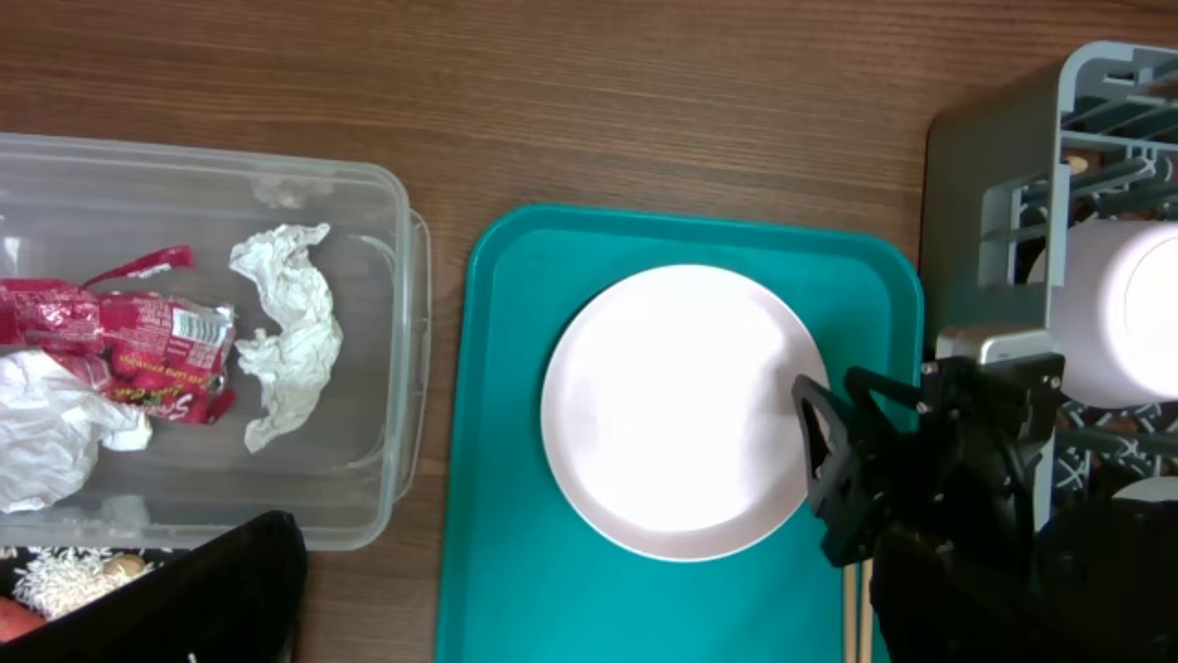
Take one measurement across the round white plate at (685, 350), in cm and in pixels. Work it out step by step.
Actual size ≈ 18.6 cm
Edge pixels: (653, 557), (705, 267)
Apparent size = √((705 - 653)² + (557 - 267)²) = 295 px
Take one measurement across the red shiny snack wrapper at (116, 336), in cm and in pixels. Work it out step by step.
Actual size ≈ 6.0 cm
Edge pixels: (107, 396), (124, 294)
Apparent size = √((124 - 107)² + (396 - 294)²) = 103 px
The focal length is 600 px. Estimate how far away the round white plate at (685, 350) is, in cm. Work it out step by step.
Depth = focal length · actual size / apparent size = 600 · 18.6 / 295 = 37.8 cm
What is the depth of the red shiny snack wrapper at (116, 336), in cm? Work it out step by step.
Depth = focal length · actual size / apparent size = 600 · 6.0 / 103 = 35.0 cm
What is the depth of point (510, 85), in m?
0.399
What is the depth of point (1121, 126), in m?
0.393
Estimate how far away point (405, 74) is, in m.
0.394
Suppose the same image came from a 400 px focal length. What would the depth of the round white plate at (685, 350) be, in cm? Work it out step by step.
Depth = focal length · actual size / apparent size = 400 · 18.6 / 295 = 25.2 cm
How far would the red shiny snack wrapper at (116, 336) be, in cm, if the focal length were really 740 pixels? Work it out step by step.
Depth = focal length · actual size / apparent size = 740 · 6.0 / 103 = 43.1 cm
